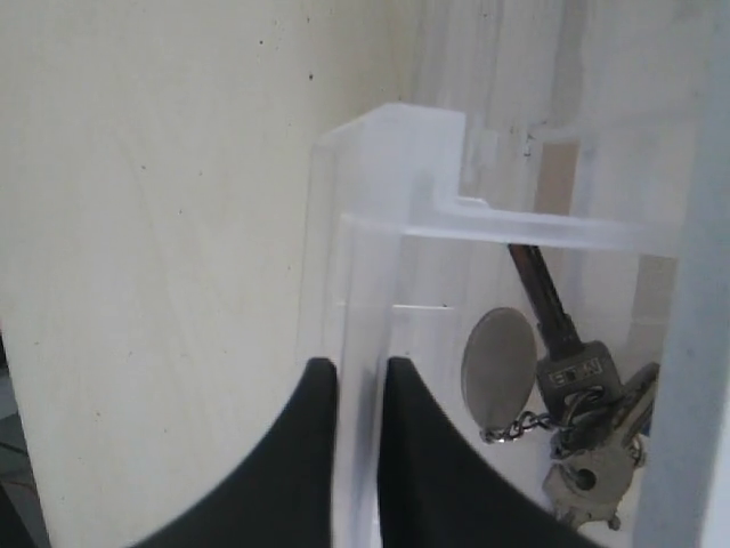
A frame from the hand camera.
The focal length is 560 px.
distance from camera to the spot at pixel [106, 57], in metres?
Answer:
0.297 m
Distance of the spot at pixel [32, 422] from the lens, in metres?
Answer:
0.308 m
Let me know the depth of the spot at pixel [268, 23]. Use metres.
Answer:
0.311 m
How far from the spot at pixel [195, 182] is the spot at pixel [138, 410], in metres?
Answer:
0.132 m
